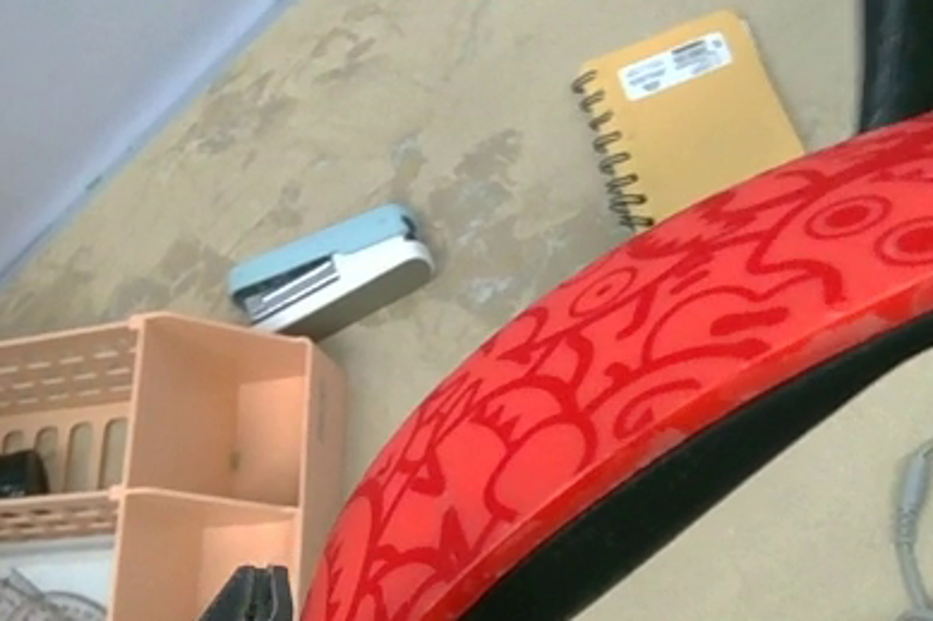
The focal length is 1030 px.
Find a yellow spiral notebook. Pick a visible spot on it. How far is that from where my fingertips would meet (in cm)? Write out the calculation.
Where the fingertips would meet: pixel (325, 589), depth ≈ 14.8 cm
Yellow spiral notebook: pixel (679, 99), depth ≈ 48.8 cm
Ahead = object depth − fingertip depth = 48.8 − 14.8 = 34.0 cm
Right of the fingertips ≈ 15.0 cm
Down from the fingertips ≈ -17.5 cm
Straight-line distance = √(ahead² + right² + down²) = √(34.0² + 15.0² + (-17.5)²) = 41.1 cm
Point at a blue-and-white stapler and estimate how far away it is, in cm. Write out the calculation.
Position in the image: (353, 267)
Edges: (248, 313), (424, 242)
Apparent span = √((424 − 248)² + (313 − 242)²) = 190 px
Actual span ≈ 9.8 cm
Distance from the camera = focal length × actual span / apparent span = 1030 × 9.8 / 190 = 53.1 cm
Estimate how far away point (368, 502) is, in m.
0.093
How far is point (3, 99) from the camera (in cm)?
58.7
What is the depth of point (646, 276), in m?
0.080
